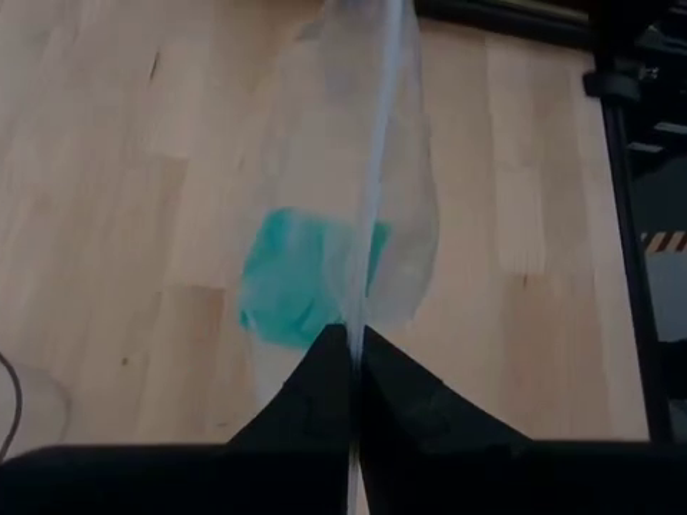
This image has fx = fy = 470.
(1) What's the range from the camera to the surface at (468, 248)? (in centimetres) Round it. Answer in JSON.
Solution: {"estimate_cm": 39}
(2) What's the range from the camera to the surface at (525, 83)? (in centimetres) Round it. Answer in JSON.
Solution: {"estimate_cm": 46}
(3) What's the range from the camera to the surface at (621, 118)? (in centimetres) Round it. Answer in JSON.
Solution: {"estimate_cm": 48}
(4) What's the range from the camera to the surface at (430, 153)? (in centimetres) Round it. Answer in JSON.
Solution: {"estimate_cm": 41}
